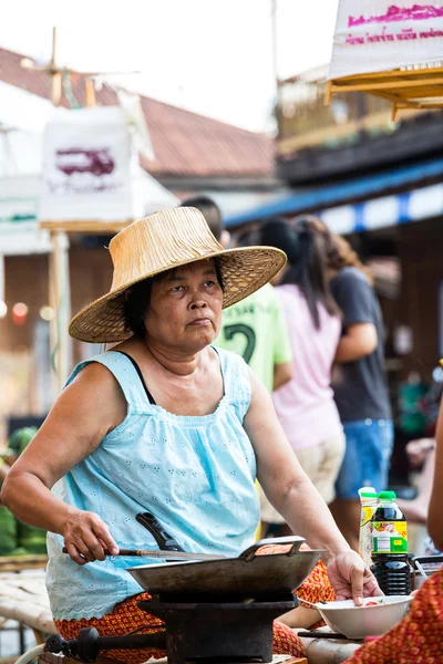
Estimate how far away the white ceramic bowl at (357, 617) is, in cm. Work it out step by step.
Opposite edges: (316, 607), (412, 597)
Physical size ≈ 23.6 cm
Apparent size = sqrt((412 - 316)^2 + (607 - 597)^2) = 97 px
Focal length ≈ 1780 px
Distance = focal length * physical size / apparent size = 1780 * 23.6 / 97 = 433.1 cm
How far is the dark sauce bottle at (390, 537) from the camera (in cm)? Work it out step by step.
Opposite edges: (384, 491), (393, 595)
Physical size ≈ 29.9 cm
Apparent size = sqrt((393 - 384)^2 + (595 - 491)^2) = 104 px
Distance = focal length * physical size / apparent size = 1780 * 29.9 / 104 = 511.8 cm
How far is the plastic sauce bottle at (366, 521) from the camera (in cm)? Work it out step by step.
Opposite edges: (368, 486), (368, 566)
Physical size ≈ 23.8 cm
Apparent size = 566 - 486 = 80 px
Distance = focal length * physical size / apparent size = 1780 * 23.8 / 80 = 529.5 cm
